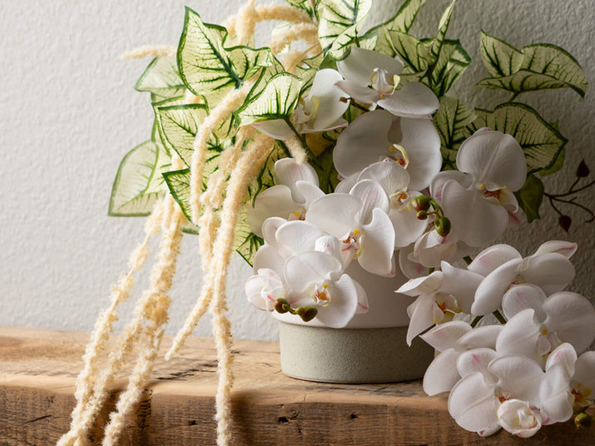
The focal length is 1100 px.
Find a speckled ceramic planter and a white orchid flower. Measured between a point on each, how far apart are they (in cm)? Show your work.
Speckled ceramic planter: pixel (356, 341), depth: about 97.2 cm
White orchid flower: pixel (482, 186), depth: about 90.4 cm
Offset in the image plane: about 16.5 cm
Depth offset = 97.2 - 90.4 = 6.8 cm
Distance = sqrt(offset in the image plane^2 + depth offset^2) = sqrt(16.5^2 + 6.8^2) = 17.8 cm
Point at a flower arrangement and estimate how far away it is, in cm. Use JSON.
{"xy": [349, 203], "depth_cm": 89.7}
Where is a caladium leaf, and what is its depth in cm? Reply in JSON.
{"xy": [344, 4], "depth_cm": 97.7}
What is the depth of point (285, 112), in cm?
91.2
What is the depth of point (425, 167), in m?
0.91
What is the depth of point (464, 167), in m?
0.90
